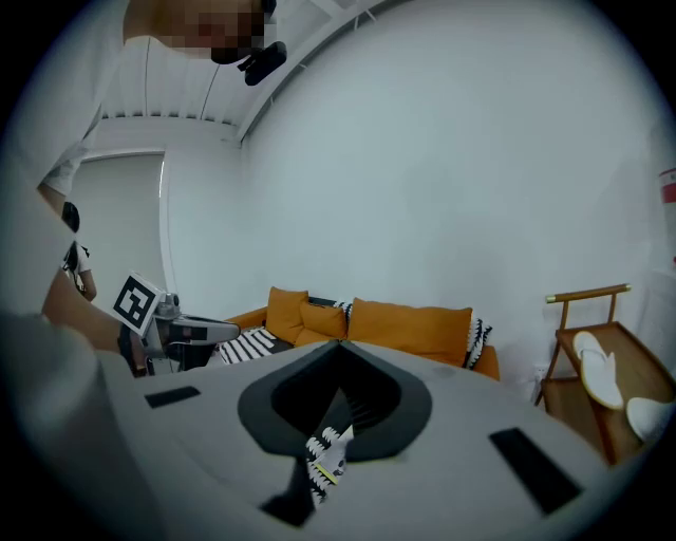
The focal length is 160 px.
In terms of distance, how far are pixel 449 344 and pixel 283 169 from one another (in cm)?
161.3

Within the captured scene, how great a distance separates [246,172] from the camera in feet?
5.86

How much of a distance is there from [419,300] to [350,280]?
1.335 ft

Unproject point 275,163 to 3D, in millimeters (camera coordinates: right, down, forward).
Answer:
(-627, -960, 1319)

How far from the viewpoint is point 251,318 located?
1296 millimetres

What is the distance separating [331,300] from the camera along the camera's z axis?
3.470 feet

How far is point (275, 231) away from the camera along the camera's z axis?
1.40 metres

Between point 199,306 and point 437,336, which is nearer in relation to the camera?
point 437,336

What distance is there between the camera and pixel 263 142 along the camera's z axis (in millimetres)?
1459

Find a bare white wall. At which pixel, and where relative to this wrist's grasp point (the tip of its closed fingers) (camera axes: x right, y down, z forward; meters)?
(445, 159), offset (0.445, -0.490, 0.419)

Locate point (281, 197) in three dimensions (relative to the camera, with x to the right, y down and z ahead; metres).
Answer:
(-0.517, -0.581, 1.291)

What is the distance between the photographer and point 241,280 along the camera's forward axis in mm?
1798

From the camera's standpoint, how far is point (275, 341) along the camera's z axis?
1.05 meters

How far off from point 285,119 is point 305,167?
0.74 meters

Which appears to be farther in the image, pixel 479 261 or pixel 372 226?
pixel 372 226

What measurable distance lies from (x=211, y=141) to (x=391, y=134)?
2485 mm

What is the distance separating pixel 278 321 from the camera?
1.16 meters

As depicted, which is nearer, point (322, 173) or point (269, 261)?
point (322, 173)
